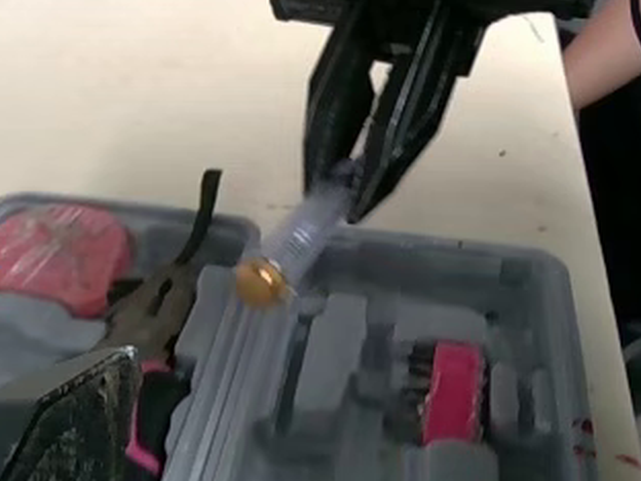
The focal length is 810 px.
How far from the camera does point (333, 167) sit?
245mm

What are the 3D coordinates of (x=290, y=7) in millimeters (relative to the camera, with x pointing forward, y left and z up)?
(282, 10, 79)

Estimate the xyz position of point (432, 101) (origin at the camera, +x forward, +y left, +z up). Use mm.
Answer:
(249, -35, 42)

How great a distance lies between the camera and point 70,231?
0.329 meters

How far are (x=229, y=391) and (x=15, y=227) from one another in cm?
13.0

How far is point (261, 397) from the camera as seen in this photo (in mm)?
262

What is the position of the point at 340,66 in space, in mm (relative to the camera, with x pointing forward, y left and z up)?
(252, -6, 53)

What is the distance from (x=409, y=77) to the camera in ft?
0.800

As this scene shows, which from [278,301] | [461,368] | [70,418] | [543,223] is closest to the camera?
[70,418]

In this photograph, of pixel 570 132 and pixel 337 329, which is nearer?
pixel 337 329

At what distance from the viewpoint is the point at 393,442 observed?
252 millimetres

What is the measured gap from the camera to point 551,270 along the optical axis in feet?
1.051

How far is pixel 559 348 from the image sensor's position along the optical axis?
0.283m

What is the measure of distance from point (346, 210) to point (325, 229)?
1.2 centimetres

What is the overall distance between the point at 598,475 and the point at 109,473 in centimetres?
21.1

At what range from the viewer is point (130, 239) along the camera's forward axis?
1.092 ft

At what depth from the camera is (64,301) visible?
30.0cm

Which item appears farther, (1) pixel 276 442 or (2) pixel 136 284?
(2) pixel 136 284

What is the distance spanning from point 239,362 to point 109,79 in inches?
11.05

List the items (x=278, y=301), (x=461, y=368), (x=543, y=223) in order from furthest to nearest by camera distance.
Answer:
(x=543, y=223)
(x=461, y=368)
(x=278, y=301)

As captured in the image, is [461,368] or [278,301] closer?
[278,301]

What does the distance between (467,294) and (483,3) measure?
0.379 feet

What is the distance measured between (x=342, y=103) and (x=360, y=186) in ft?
0.096
